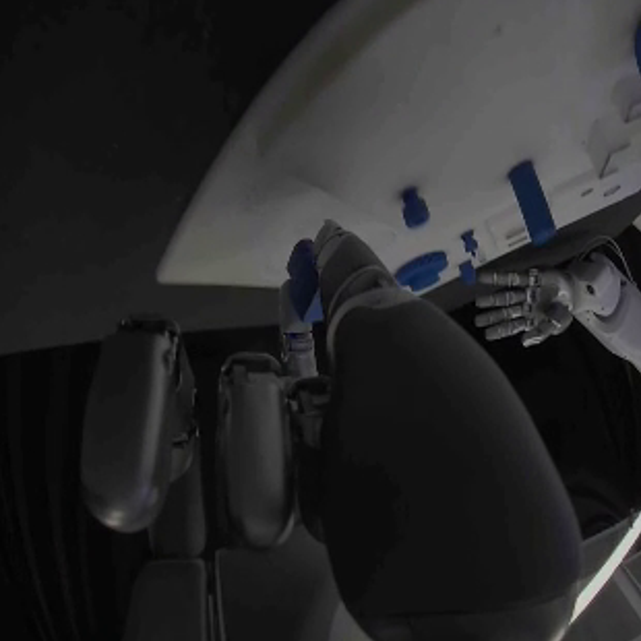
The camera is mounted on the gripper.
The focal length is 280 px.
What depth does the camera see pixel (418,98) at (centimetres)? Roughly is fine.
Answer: Around 8cm.
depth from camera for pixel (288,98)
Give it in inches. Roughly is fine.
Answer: Around 4in.
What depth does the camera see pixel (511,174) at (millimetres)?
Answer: Around 134mm.
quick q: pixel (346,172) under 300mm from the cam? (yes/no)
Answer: Yes.
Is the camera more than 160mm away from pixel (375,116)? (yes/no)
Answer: No.
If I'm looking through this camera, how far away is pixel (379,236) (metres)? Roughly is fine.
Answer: Around 0.21m.
